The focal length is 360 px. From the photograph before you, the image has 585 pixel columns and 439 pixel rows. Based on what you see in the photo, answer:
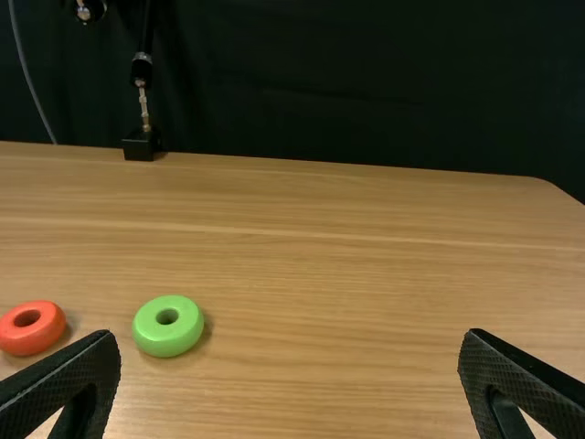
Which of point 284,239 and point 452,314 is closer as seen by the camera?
point 452,314

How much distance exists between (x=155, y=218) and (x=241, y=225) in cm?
10.4

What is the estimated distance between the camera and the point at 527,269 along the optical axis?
394 mm

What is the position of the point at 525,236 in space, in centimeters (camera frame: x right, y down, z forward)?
(30.9, 2.0, 45.4)

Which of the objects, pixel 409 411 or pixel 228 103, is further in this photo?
pixel 228 103

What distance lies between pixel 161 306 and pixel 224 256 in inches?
4.08

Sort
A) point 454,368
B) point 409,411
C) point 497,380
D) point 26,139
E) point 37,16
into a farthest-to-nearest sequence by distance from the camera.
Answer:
point 26,139
point 37,16
point 454,368
point 409,411
point 497,380

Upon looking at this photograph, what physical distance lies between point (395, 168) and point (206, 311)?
0.437 meters

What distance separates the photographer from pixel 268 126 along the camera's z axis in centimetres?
68.7

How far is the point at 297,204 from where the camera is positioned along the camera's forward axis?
1.584 feet

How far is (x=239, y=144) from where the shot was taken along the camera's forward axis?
706 millimetres

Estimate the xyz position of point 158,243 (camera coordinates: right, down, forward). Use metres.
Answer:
(-0.140, 0.025, 0.387)

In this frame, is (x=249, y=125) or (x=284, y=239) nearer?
(x=284, y=239)

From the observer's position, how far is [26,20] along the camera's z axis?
591mm

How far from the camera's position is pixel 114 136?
0.686m

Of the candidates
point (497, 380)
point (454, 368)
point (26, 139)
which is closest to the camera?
point (497, 380)

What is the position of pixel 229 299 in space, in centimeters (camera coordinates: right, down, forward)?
(-5.2, 7.1, 32.3)

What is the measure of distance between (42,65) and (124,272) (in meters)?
0.514

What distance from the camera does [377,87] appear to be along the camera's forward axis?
0.645m

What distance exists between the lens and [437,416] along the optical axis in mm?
241

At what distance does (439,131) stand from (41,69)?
742mm

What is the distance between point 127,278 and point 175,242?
0.068 m

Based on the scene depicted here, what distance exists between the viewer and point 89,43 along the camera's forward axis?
0.607 m
